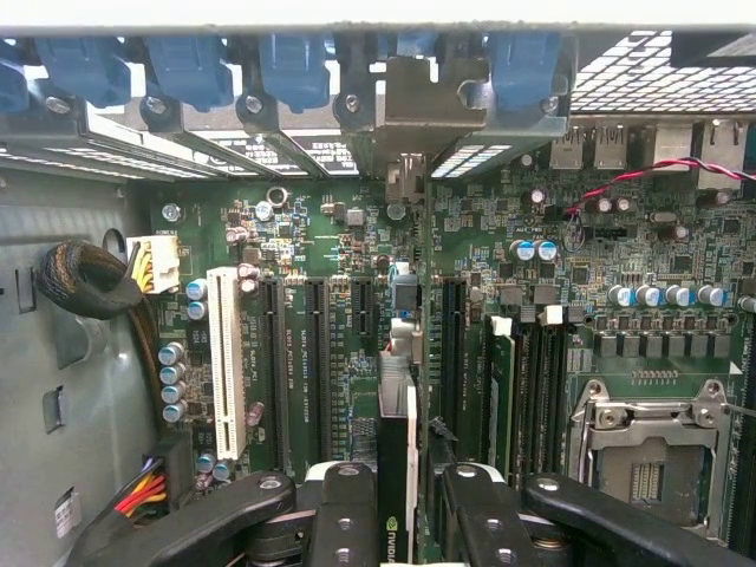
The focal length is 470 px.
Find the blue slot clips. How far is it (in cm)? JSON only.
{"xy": [289, 65], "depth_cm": 8.3}
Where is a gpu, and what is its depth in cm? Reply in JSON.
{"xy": [401, 474], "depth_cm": 13.1}
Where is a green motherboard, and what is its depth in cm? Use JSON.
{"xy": [356, 307], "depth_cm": 21.0}
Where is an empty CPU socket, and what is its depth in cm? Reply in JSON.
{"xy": [644, 454], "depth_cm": 21.9}
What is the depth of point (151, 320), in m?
0.210
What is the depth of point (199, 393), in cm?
21.8
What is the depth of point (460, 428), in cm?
21.7
